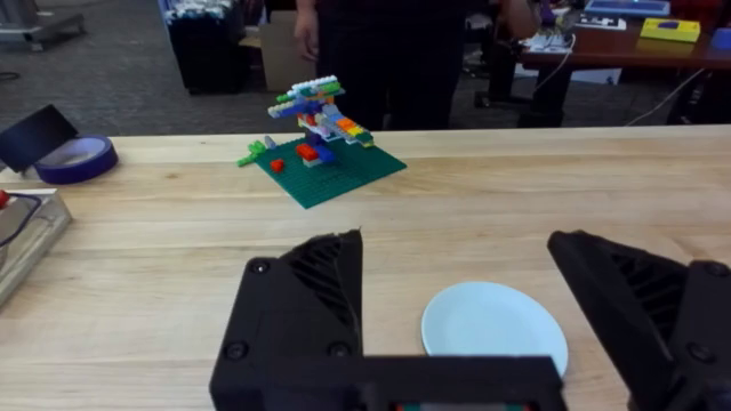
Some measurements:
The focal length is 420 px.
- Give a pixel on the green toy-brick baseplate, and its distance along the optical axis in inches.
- column 326, row 170, 22.2 inches
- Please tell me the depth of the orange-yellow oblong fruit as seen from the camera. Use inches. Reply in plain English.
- I can't see the orange-yellow oblong fruit here.
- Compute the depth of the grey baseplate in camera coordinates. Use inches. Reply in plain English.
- I can't tell, because I don't see any grey baseplate.
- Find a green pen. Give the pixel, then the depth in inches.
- I don't see the green pen anywhere in the frame.
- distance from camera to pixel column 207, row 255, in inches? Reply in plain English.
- 17.1 inches from the camera.
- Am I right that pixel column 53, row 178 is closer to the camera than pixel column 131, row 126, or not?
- yes
